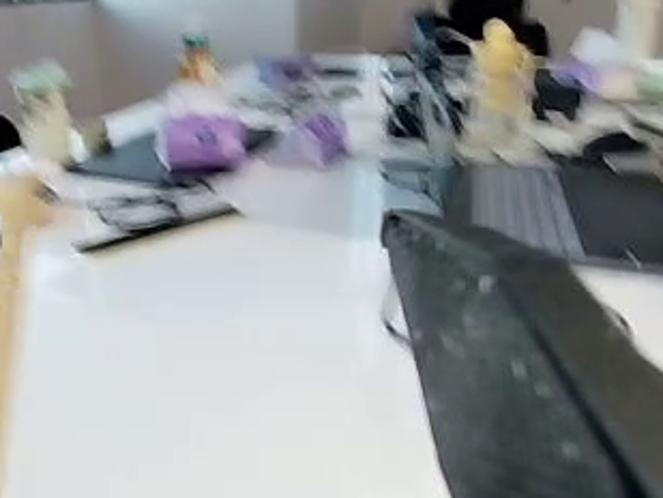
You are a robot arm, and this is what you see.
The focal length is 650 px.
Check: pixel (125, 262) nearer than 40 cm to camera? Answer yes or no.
No
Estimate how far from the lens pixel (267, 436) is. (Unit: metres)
0.43 m
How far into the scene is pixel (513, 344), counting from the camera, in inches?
3 in
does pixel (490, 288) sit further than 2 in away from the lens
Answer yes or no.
Yes
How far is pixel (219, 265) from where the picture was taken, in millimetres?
660 mm
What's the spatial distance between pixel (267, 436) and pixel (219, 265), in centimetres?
26 cm
